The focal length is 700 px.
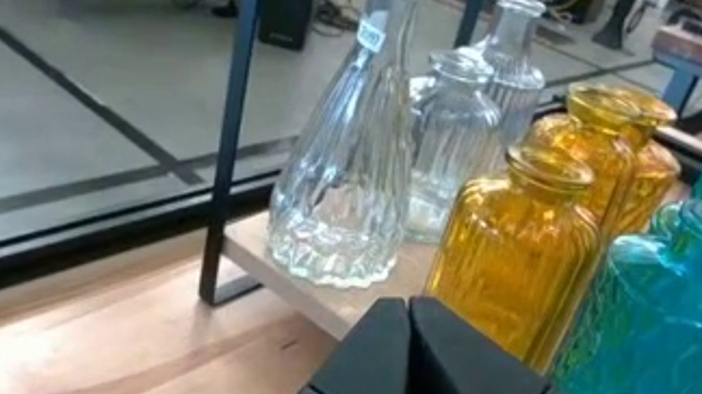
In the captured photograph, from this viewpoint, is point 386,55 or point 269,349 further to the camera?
point 269,349

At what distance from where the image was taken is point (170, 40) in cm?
330.3

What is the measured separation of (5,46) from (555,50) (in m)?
3.184

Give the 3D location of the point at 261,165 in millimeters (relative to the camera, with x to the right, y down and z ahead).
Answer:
(-63, -22, 493)

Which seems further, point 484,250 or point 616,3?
point 616,3

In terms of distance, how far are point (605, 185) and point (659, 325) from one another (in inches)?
3.82

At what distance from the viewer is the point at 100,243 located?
1.264ft

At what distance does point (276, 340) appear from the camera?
36.1 cm

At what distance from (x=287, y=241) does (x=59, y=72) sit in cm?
262.1

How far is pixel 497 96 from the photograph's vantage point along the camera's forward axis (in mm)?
399

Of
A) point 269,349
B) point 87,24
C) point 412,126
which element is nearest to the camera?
point 412,126

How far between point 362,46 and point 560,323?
0.143 m

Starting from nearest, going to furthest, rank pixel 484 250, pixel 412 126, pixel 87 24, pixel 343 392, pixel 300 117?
pixel 343 392 < pixel 484 250 < pixel 412 126 < pixel 300 117 < pixel 87 24

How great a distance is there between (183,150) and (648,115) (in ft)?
7.118

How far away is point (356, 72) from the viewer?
12.11 inches

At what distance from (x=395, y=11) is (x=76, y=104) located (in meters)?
2.402

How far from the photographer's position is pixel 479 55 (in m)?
0.408

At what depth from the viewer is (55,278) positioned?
1.194 ft

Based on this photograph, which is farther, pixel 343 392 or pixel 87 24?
pixel 87 24

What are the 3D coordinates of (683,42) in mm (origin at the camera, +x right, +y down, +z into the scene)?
(794, -370, 1677)

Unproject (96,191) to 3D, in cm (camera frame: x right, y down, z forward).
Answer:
(-73.6, -1.6, 202.5)

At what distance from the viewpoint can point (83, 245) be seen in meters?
0.377

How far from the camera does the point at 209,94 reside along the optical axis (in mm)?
2842
